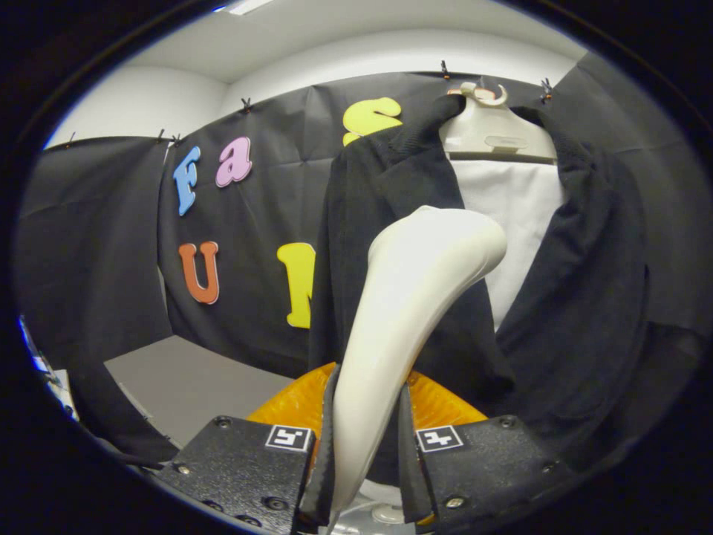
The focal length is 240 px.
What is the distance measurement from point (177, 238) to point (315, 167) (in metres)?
0.742

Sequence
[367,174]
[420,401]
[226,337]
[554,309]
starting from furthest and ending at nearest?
1. [226,337]
2. [367,174]
3. [554,309]
4. [420,401]

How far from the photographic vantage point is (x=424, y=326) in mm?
112

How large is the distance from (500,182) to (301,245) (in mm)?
578

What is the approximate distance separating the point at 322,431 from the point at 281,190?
2.410 ft

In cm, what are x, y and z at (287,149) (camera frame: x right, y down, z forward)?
(-22.7, -43.0, 65.4)

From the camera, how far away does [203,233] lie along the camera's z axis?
0.804 m

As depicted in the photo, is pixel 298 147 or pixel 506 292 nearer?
pixel 506 292

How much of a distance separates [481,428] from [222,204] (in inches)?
37.21

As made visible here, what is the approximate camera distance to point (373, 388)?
101mm

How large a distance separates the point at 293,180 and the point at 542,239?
66.9 centimetres

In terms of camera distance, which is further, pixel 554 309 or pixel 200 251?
pixel 200 251

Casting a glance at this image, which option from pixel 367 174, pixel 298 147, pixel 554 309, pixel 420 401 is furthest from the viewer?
pixel 298 147

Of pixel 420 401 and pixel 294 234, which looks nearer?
pixel 420 401

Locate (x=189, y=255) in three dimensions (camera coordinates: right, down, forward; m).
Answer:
(-0.721, -0.059, 0.846)

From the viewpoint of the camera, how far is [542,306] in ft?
0.573

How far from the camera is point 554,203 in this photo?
175mm

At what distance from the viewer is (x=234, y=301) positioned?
32.25 inches

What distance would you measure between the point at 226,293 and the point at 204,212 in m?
0.377

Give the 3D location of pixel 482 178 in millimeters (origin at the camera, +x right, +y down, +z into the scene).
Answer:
(129, -107, 208)

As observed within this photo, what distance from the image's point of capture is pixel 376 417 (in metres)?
0.095

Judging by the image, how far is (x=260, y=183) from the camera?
69.8 centimetres

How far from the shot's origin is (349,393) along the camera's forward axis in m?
0.101
